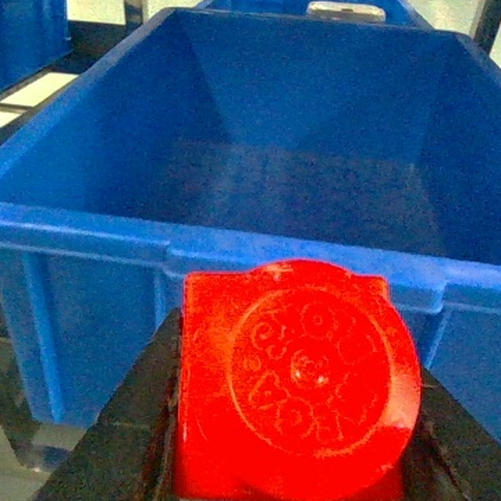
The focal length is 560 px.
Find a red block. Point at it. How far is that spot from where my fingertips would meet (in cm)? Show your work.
Where the fingertips would meet: at (268, 328), depth ≈ 10.1 cm
Red block: at (301, 382), depth ≈ 6.9 cm
Ahead = object depth − fingertip depth = 6.9 − 10.1 = -3.2 cm
Right of the fingertips ≈ 0.1 cm
Down from the fingertips ≈ -0.1 cm
Straight-line distance = √(ahead² + right² + down²) = √((-3.2)² + 0.1² + (-0.1)²) = 3.2 cm
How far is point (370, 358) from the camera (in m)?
0.067
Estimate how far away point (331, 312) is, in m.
0.075
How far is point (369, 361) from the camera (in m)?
0.067
